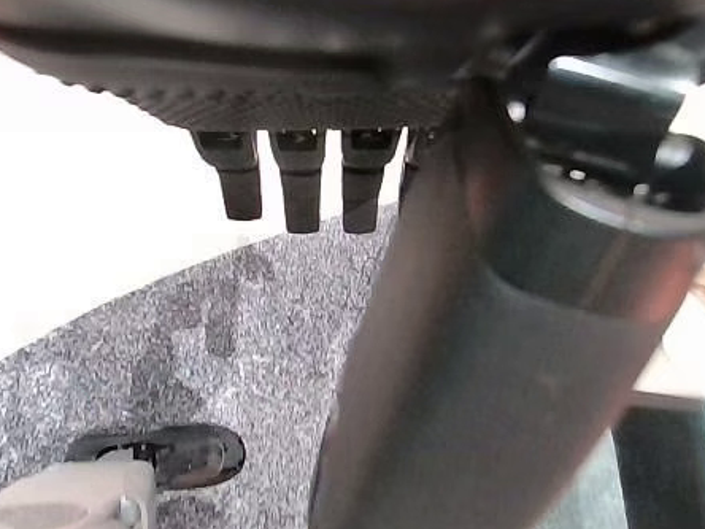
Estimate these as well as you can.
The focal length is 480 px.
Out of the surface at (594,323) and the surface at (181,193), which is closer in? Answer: I'd say the surface at (594,323).
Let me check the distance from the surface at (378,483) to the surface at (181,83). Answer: Roughly 6.2 cm in a straight line.
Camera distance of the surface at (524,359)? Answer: That's 5.6 cm.
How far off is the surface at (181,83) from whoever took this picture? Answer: Looks like 6.1 cm.
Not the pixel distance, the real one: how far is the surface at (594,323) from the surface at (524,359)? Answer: 0.8 cm
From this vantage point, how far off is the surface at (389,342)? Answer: About 6.6 cm.
